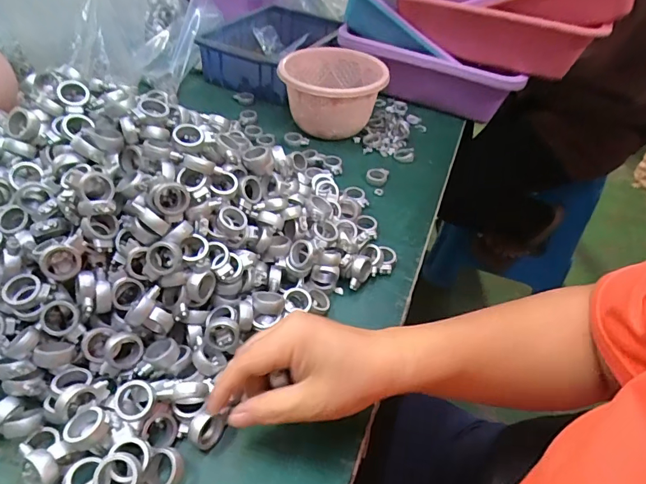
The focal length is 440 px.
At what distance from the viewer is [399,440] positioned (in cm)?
45.6

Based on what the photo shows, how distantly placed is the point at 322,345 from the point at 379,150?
0.39 metres

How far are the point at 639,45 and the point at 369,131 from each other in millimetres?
451

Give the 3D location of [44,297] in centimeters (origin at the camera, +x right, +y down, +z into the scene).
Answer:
(-20.8, 4.2, 32.9)

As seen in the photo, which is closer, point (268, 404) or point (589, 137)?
point (268, 404)

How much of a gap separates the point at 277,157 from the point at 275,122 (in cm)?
27.4

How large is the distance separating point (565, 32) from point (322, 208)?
0.35 metres

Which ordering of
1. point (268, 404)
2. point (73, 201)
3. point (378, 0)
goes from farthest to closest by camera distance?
1. point (378, 0)
2. point (73, 201)
3. point (268, 404)

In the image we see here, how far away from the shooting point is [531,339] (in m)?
0.31

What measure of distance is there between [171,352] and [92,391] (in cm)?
5.7

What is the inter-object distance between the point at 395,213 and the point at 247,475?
325 millimetres

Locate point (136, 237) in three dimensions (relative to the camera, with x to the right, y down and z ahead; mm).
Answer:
(-149, -4, 352)

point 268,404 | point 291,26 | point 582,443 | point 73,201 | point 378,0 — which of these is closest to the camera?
point 582,443

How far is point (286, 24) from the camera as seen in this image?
34.71 inches

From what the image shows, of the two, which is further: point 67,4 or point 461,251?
point 461,251

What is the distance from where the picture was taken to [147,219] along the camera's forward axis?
0.34m

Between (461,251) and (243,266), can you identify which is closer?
(243,266)

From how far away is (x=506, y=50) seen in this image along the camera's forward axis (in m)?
0.56

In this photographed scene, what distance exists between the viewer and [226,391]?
280mm

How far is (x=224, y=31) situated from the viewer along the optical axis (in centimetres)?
80.7

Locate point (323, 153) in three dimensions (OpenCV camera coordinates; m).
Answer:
(0.000, -0.116, 0.581)

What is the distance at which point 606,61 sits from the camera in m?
0.67

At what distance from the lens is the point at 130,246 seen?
0.35 m
